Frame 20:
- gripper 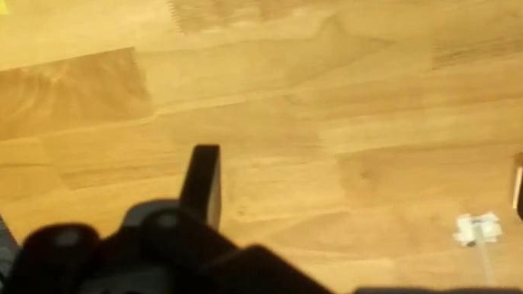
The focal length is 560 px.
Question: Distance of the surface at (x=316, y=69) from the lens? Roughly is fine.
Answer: ~20 in

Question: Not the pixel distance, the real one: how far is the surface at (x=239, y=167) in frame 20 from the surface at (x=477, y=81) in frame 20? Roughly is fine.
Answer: ~10 in

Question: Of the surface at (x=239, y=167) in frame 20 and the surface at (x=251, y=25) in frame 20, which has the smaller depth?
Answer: the surface at (x=251, y=25) in frame 20

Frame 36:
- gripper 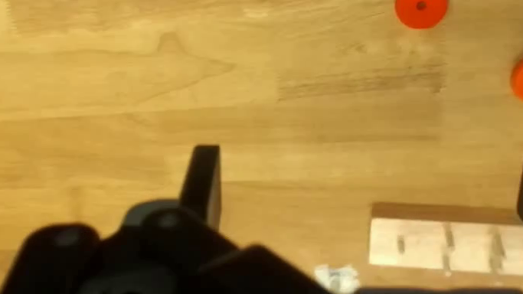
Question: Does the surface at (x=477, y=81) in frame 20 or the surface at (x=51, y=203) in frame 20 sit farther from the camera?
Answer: the surface at (x=51, y=203) in frame 20

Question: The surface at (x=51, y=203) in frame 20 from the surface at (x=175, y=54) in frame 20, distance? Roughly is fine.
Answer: ~10 in

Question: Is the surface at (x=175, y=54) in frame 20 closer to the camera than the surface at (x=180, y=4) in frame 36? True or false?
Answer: false

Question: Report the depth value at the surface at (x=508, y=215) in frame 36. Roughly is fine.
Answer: ~20 in

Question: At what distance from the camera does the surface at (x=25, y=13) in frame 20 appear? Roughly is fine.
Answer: ~20 in

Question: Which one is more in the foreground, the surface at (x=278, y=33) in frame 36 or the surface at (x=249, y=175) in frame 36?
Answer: the surface at (x=278, y=33) in frame 36

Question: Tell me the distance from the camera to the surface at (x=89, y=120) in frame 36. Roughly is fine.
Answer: ~20 in

